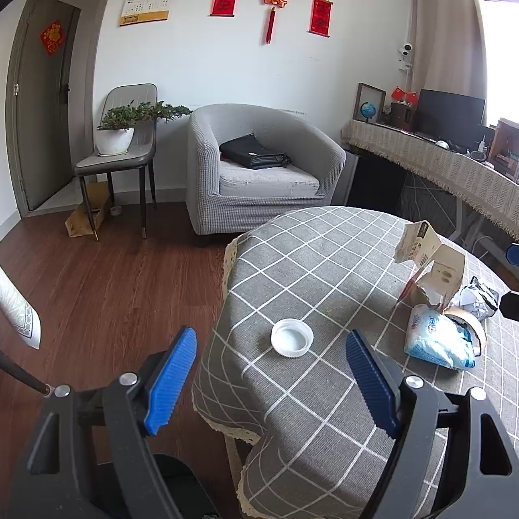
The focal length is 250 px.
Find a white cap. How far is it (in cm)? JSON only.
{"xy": [292, 336], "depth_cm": 18.5}
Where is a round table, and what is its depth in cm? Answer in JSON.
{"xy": [311, 249], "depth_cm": 29.2}
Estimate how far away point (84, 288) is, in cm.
83.2
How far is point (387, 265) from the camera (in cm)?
29.1
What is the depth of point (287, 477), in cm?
11.2
